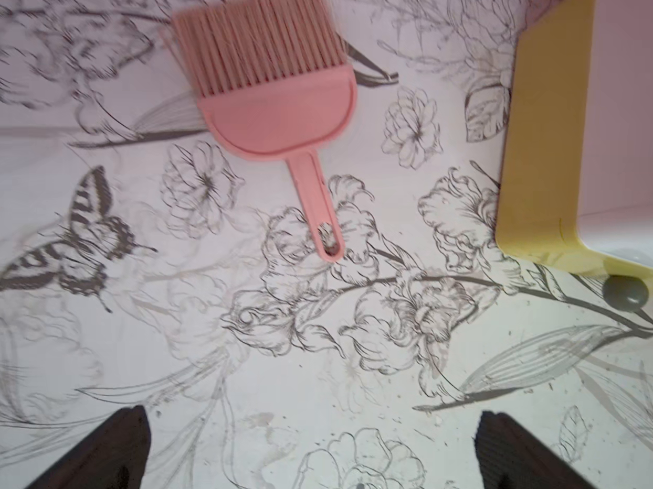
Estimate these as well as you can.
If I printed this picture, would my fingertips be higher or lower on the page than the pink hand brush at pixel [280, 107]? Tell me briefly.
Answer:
In the picture, the fingertips appear lower than the pink hand brush at pixel [280, 107].
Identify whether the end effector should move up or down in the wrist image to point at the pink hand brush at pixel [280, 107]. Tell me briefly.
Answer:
I'd say up.
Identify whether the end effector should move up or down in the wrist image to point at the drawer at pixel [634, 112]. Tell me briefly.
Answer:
I'd say up.
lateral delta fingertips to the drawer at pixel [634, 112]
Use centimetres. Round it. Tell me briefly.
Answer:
For the drawer at pixel [634, 112]: 19 cm right.
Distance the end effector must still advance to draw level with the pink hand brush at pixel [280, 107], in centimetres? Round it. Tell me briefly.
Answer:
Roughly 21 cm ahead of the tips.
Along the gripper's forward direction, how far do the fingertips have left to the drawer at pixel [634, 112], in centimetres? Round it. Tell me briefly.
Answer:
I'd say 16 cm.
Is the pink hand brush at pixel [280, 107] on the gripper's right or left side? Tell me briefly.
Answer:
It's left for the pink hand brush at pixel [280, 107].
